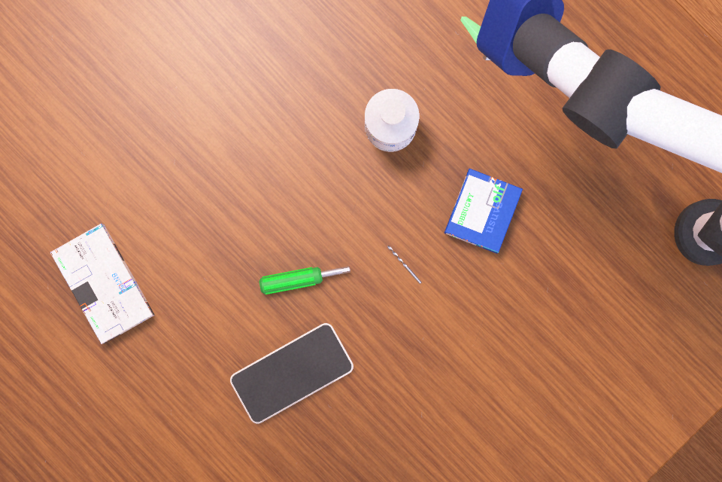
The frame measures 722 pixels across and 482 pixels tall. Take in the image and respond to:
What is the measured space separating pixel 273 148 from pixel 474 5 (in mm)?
313

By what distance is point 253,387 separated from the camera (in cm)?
191.7

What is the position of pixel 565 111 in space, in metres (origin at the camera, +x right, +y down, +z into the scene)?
(0.190, -0.120, 1.425)

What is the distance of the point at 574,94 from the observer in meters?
1.415

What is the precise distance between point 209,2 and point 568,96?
65.4 centimetres

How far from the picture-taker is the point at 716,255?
1896mm

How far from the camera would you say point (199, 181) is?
193.6 centimetres

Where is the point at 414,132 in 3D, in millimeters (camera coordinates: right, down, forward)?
(63, -130, 1837)

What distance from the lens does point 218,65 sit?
1942 millimetres

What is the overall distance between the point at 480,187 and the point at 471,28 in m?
0.362

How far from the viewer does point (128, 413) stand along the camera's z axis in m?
1.924

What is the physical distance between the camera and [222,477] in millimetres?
1921

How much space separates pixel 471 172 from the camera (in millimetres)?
1909

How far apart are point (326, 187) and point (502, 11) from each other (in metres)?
0.490
